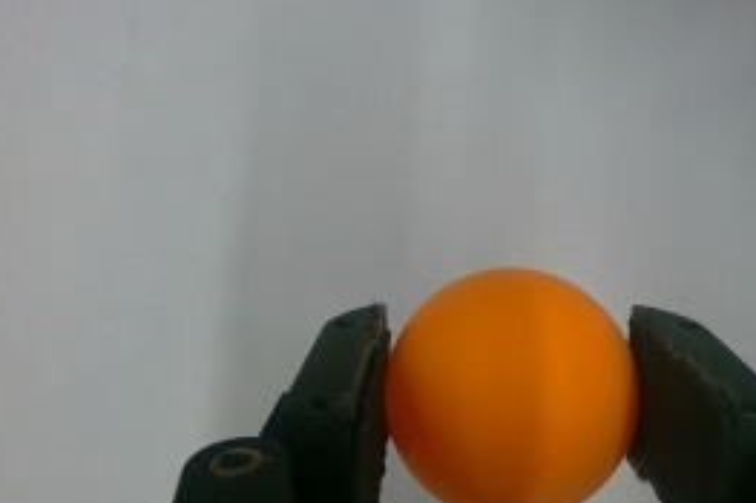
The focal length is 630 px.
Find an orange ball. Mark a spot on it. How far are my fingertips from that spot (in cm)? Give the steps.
Where the fingertips would meet: at (507, 357), depth ~ 11.4 cm
Orange ball: at (510, 372), depth ~ 7.6 cm
Forward = object depth - fingertip depth = 7.6 - 11.4 = -3.8 cm
Right of the fingertips ~ -0.3 cm
Down from the fingertips ~ -0.1 cm
Distance = sqrt(forward**2 + right**2 + down**2) = sqrt((-3.8)**2 + (-0.3)**2 + (-0.1)**2) = 3.8 cm
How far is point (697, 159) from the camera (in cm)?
21.0
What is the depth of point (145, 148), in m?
0.257
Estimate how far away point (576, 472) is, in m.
0.077
